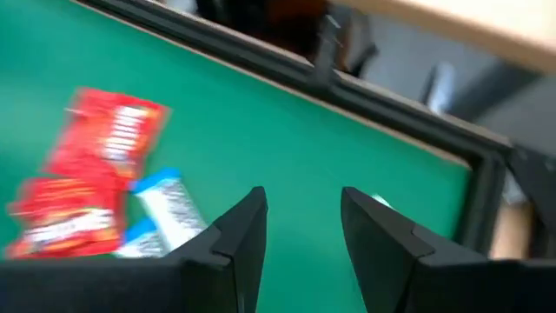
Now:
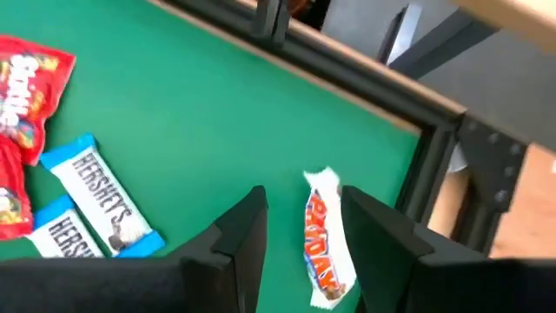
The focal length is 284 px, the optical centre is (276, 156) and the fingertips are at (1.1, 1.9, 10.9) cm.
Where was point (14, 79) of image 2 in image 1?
[121, 125]
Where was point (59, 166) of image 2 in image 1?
[148, 191]
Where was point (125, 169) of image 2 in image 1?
[203, 202]
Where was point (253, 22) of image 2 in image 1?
[309, 77]
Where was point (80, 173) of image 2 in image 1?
[165, 198]
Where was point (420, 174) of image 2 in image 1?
[473, 204]
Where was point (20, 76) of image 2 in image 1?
[126, 123]
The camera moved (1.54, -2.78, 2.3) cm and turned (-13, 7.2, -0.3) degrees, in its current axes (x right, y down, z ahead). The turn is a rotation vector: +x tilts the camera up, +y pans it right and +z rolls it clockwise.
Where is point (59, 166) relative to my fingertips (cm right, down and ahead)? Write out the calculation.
In image 1: (148, 191)
Lens distortion: small
Corrected for the turn = (148, 191) rotated by (13, -7.2, 0.3) degrees = (102, 126)
Disparity in x = 102 − 59 = 43 px
Pixels from centre = 102 − 276 = -174 px
Depth = (focal length × move right − pixels from centre × move ahead) / disparity = (284 × 1.54 − (-174) × 2.3) / 43 = (437.36 − (-400.2)) / 43 = 837.56 / 43 = 19.5 cm
Right of the camera ≈ -15.1 cm
Down from the camera ≈ 0.7 cm
Offset = (right, down, depth) − fingertips = (-15.1, 0.7, 19.5) − (1.1, 1.9, 10.9) = (-16.2, -1.2, 8.6) cm
If I closed now, would that point be between the fingertips? no
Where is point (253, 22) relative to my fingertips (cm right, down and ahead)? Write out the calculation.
In image 1: (309, 77)
Lens distortion: small
Corrected for the turn = (309, 77) rotated by (13, -7.2, 0.3) degrees = (275, 2)
Disparity in x = 275 − 253 = 22 px
Pixels from centre = 275 − 276 = -1 px
Depth = (focal length × move right − pixels from centre × move ahead) / disparity = (284 × 1.54 − (-1) × 2.3) / 22 = (437.36 − (-2.3)) / 22 = 439.66 / 22 = 20.0 cm
Right of the camera = (x − centre x) × depth / focal length = (253 − 276) × 20.0 / 284 = -1.6 cm
Down from the camera = (y − centre y) × depth / focal length = (22 − 156) × 20.0 / 284 = -9.4 cm
Offset = (right, down, depth) − fingertips = (-1.6, -9.4, 20.0) − (1.1, 1.9, 10.9) = (-2.7, -11.3, 9.1) cm
If I closed now, would that point be between the fingertips? no
